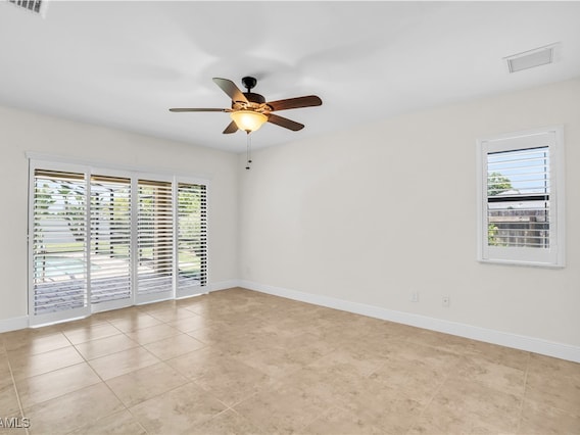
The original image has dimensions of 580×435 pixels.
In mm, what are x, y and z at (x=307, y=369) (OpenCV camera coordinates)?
(159, 1347, 2799)

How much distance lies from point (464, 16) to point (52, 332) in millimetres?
5038

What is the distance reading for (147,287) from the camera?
4956 mm

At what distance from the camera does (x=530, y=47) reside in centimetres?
249

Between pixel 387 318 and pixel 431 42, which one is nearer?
pixel 431 42

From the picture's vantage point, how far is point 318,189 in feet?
16.5

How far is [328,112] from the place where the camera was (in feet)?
13.0

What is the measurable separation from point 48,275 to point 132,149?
207 cm

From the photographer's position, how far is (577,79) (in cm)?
298

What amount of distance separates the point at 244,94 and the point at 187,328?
9.19ft

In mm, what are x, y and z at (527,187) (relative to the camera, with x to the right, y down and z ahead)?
(2401, -304, 3217)

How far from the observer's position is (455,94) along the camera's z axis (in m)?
3.39

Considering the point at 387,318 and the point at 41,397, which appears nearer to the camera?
the point at 41,397

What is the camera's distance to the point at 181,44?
7.92ft

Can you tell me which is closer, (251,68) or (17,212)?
(251,68)

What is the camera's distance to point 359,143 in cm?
449

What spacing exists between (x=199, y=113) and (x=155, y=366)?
2.86m

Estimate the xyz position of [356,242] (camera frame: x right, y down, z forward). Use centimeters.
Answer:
(96, 36, 453)

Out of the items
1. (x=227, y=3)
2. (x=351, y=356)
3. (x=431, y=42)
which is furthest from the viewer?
(x=351, y=356)

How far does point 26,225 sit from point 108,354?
82.1 inches

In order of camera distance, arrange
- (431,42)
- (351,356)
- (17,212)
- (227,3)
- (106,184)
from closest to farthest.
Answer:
(227,3) < (431,42) < (351,356) < (17,212) < (106,184)

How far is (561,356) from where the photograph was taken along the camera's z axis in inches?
119

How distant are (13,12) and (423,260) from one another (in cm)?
434
